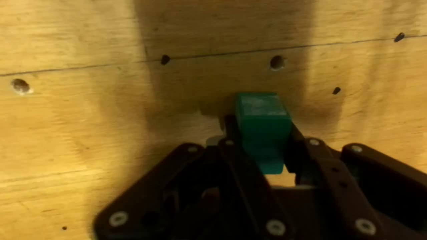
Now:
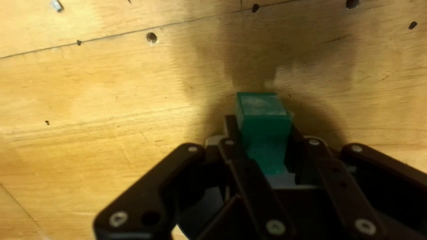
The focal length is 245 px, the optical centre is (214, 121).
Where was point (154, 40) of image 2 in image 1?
[25, 89]
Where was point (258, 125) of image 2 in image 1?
moved
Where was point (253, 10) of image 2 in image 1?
[163, 62]
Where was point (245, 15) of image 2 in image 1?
[153, 66]
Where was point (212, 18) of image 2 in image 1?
[108, 67]
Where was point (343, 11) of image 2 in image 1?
[267, 71]
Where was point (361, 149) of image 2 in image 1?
on the gripper
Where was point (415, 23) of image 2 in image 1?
[339, 89]
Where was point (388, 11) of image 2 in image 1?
[314, 75]
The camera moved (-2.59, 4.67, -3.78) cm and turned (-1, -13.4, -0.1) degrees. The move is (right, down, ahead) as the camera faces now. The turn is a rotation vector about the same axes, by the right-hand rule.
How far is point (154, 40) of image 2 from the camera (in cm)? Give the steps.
In image 1: (25, 89)
Lens distortion: small
With the camera's turn undone = (25, 89) rotated by (1, 13.4, 0.1) degrees = (103, 89)
Shift in x = 103 - 154 = -51 px
Pixels from centre = 103 - 214 = -111 px
Depth = (focal length * move right - pixels from centre * move ahead) / shift = (245 * (-2.59) - (-111) * (-3.78)) / (-51) = (-634.55 - 419.58) / (-51) = -1054.13 / (-51) = 20.7 cm
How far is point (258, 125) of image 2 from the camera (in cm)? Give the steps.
In image 1: it moved, so can't triangulate
Depth ≈ 14.0 cm
